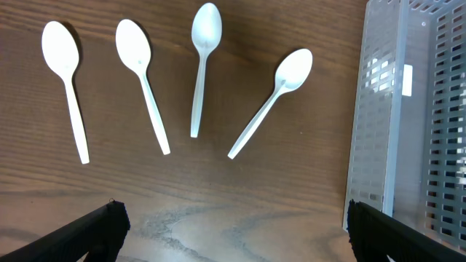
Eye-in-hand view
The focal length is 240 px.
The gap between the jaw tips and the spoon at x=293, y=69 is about 9.8 inches.
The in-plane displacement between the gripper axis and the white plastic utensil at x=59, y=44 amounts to 8.2 inches to the left and 1.7 inches up.
